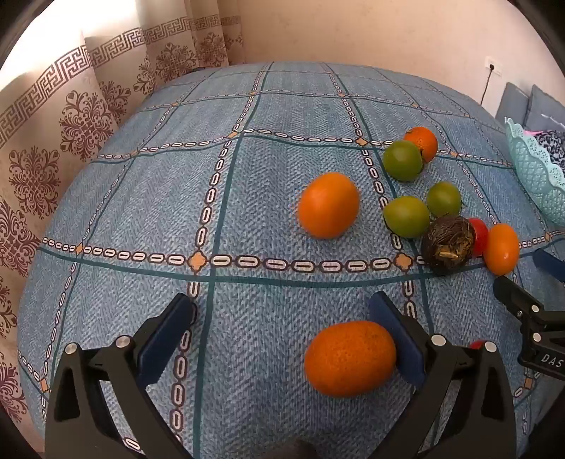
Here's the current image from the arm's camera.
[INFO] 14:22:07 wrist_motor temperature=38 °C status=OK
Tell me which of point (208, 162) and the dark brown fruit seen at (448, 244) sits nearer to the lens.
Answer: Closer: the dark brown fruit seen at (448, 244)
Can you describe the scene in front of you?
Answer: I'm looking at a table with a blue, denim-patterned covering, with several round fruit-like items scattered mostly on its right side. My black gripper fingers reach in from the bottom, near an orange item. A patterned curtain hangs on the left, and a pale wall is behind the table.
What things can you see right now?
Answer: I can see orange, green, red and dark brown fruit-like items, a blue-covered table, a patterned curtain, part of a turquoise basket, and my black gripper.
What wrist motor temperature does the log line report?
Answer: The log line reports a wrist motor temperature of 38 °C.
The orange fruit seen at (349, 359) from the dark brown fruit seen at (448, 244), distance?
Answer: It comes to 87 mm.
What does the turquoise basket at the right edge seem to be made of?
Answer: It seems to be made of plastic.
